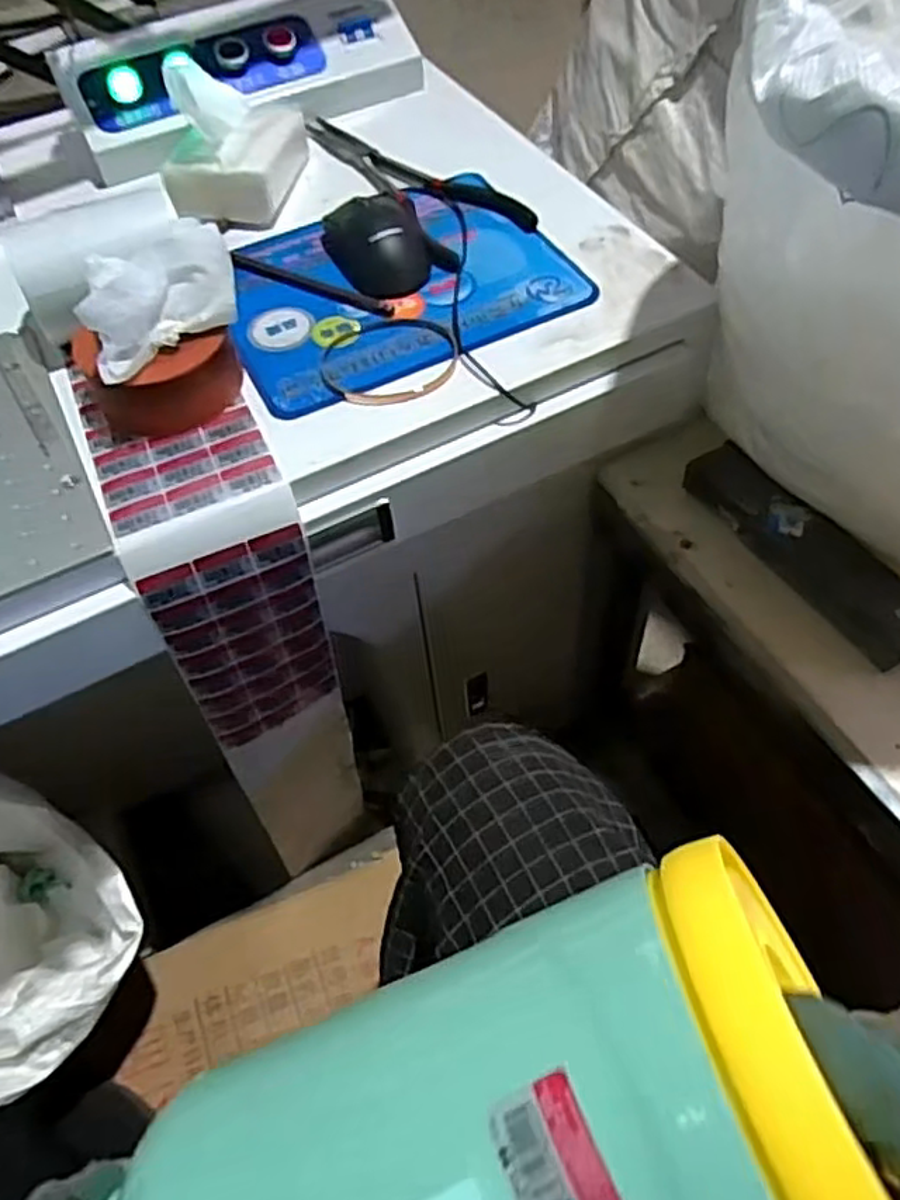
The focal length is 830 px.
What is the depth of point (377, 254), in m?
0.631
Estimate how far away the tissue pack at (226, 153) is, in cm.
68.2
